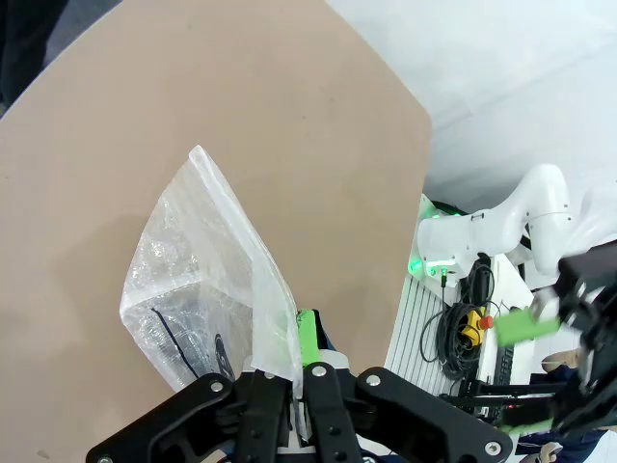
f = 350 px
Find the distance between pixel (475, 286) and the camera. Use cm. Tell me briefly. In camera coordinates, pixel (475, 286) has a depth of 98.5 centimeters.
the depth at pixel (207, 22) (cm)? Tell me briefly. From the lens, pixel (207, 22) is about 40.4 centimeters away.
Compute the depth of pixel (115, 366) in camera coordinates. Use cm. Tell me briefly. In this image, the depth of pixel (115, 366) is roughly 28.2 centimeters.
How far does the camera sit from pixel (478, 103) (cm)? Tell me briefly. Measured from the camera, pixel (478, 103) is 128.5 centimeters away.
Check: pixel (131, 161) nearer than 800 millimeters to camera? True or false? True
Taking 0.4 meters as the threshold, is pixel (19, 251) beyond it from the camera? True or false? False
